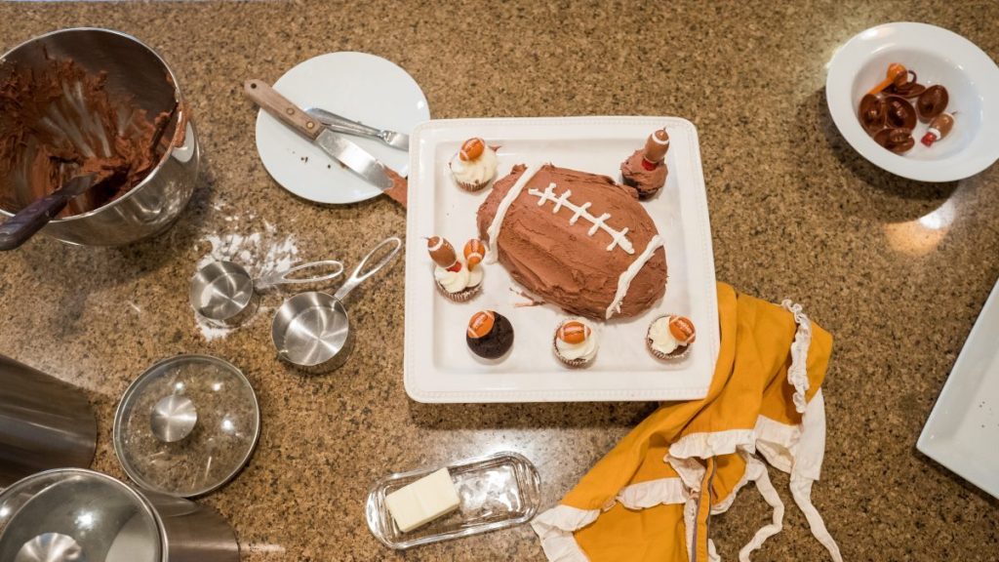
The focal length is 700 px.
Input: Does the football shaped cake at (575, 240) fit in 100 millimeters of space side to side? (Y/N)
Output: N
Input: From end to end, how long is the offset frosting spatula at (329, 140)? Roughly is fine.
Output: about 235 millimeters
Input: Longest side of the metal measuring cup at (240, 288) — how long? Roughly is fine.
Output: about 180 millimeters
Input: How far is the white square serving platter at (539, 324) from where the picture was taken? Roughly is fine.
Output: about 771 millimeters
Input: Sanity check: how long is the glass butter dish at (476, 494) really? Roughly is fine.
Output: about 189 millimeters
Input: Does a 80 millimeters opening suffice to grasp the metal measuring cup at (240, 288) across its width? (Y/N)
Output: Y
